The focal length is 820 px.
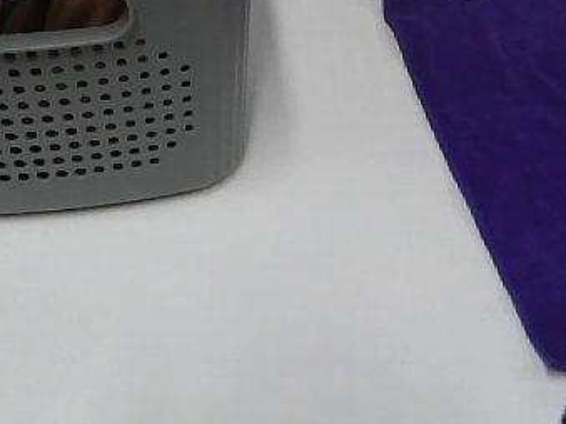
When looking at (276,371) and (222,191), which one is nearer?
(276,371)

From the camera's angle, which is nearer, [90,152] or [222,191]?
[90,152]

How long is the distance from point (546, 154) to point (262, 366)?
0.752ft

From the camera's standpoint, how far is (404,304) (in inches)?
17.30

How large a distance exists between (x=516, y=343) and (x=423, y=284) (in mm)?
56

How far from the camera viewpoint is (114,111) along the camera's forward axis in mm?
418

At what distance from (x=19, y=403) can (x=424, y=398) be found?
7.76 inches

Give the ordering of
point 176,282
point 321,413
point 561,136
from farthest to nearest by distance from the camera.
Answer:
1. point 561,136
2. point 176,282
3. point 321,413

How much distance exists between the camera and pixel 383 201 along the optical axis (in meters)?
0.489

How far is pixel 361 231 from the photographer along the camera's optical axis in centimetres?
47.3

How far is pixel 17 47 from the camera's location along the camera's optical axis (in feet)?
1.212

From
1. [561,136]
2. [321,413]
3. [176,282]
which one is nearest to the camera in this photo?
[321,413]

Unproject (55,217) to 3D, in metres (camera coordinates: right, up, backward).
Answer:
(-0.132, -0.003, -0.471)

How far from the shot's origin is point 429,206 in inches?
19.20

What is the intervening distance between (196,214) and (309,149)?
87 millimetres

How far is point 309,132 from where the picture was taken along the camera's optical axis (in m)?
0.526

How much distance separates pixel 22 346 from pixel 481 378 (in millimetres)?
231

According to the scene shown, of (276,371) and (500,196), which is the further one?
(500,196)

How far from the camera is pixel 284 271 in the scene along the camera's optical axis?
1.481 ft

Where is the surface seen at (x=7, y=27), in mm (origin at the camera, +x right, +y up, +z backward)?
(-135, 90, -401)

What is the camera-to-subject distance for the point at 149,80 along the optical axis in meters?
0.409

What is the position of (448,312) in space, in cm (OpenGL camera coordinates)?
(8.6, -5.3, -43.7)

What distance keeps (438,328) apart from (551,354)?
55mm
